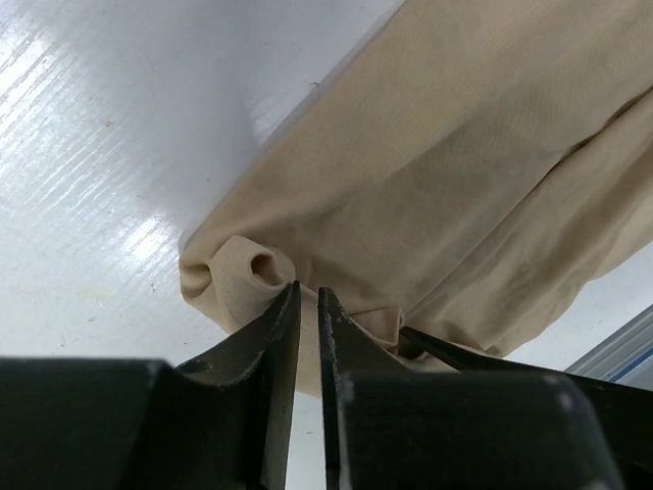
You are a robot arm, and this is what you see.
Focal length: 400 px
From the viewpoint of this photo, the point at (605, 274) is 0.243 m away.
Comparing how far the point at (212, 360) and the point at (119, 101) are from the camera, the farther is the point at (119, 101).
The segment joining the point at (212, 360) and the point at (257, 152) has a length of 0.082 m.
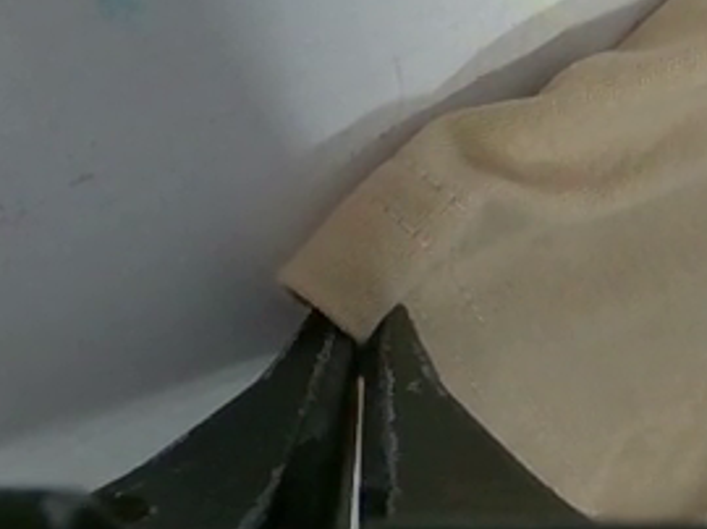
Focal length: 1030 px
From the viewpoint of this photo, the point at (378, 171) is 0.141 m away.
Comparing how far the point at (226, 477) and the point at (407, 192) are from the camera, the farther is the point at (407, 192).
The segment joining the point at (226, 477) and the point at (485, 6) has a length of 0.078 m.
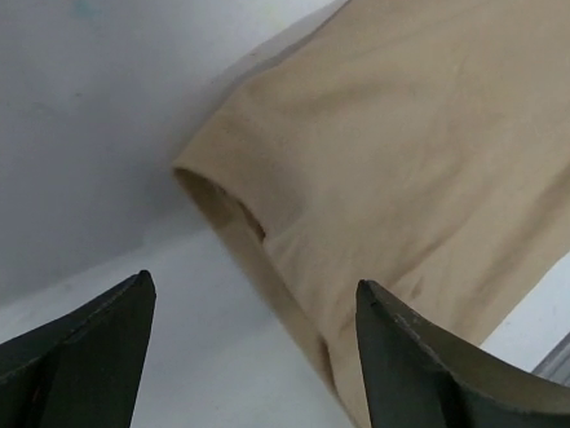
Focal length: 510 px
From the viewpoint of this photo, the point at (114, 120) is 0.146 m away.
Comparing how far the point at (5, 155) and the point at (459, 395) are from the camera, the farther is the point at (5, 155).
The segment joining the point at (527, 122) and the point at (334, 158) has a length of 0.115 m.
